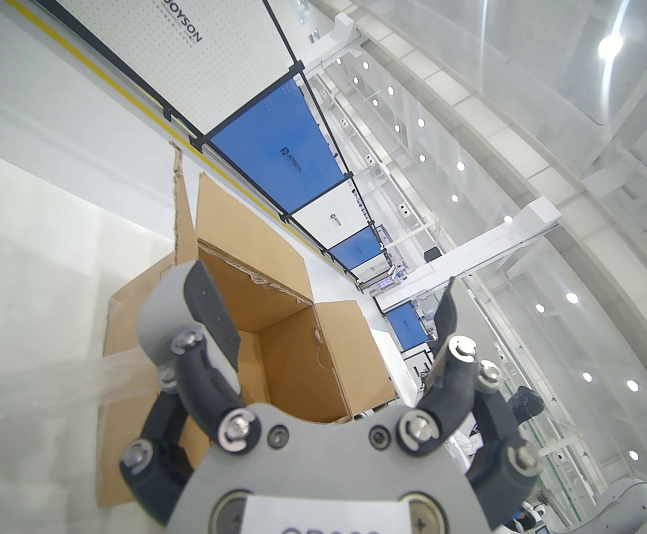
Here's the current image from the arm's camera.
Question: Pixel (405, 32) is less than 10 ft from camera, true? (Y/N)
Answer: N.

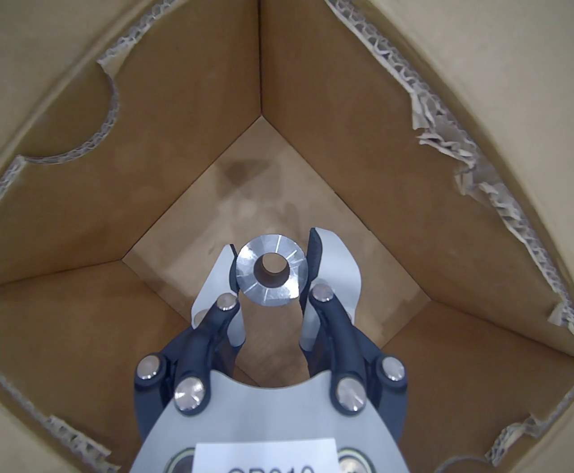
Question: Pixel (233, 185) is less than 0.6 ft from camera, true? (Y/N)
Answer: N.

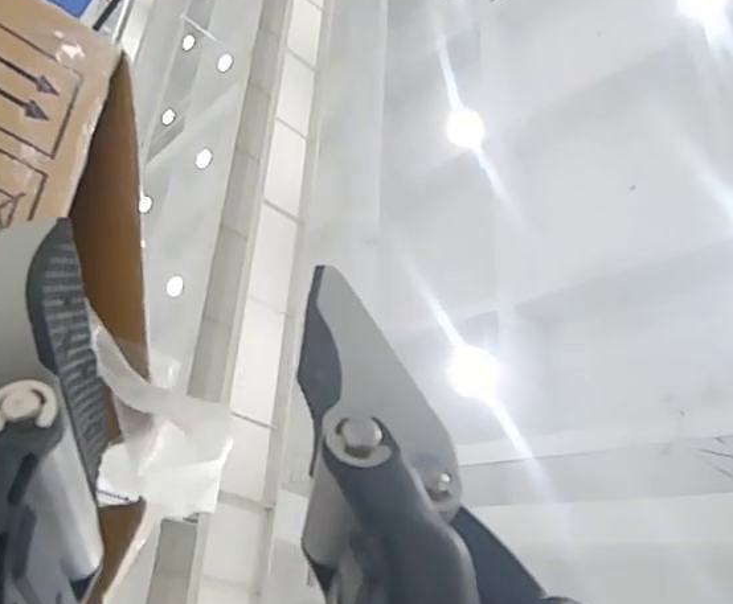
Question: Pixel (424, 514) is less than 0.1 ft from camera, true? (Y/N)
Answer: N.

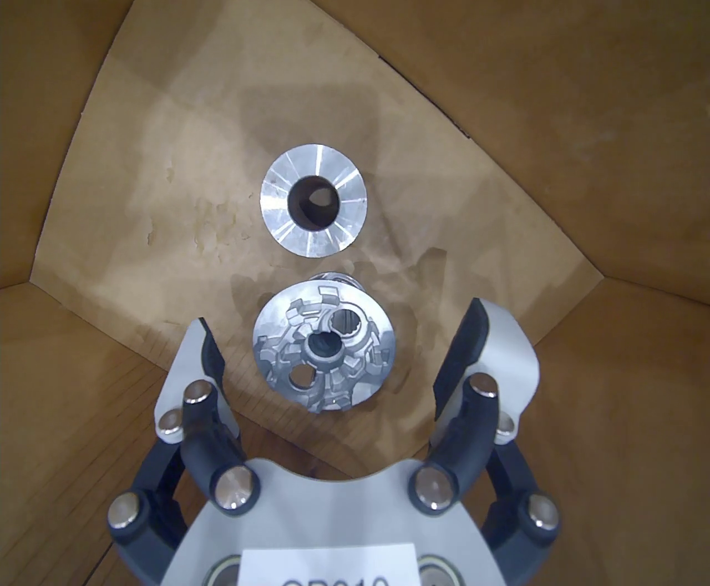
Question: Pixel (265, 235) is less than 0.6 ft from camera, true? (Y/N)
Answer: Y.

